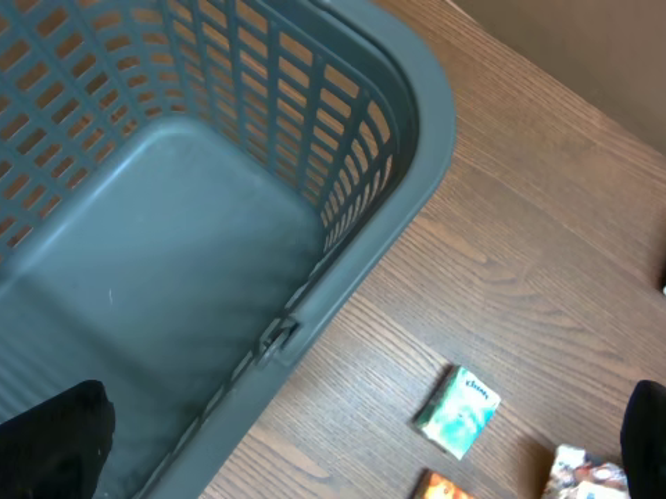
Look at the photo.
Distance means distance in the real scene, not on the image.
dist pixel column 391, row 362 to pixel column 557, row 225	256 millimetres
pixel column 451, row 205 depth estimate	519 millimetres
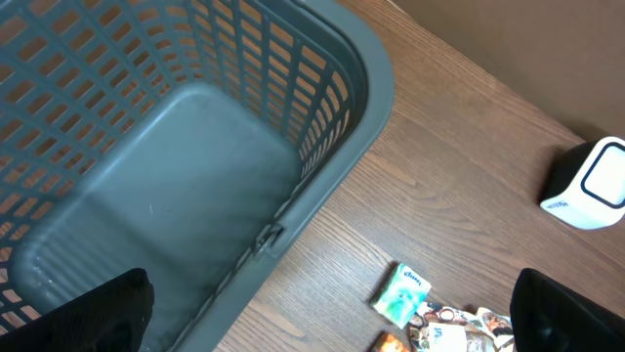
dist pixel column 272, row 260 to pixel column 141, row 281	100 millimetres
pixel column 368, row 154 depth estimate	514 millimetres
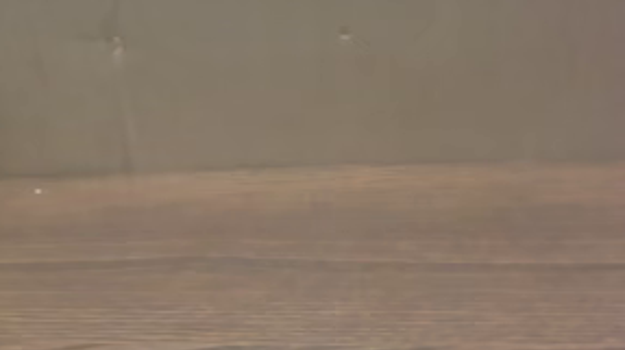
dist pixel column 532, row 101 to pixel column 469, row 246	171 millimetres
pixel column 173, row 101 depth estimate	618 millimetres
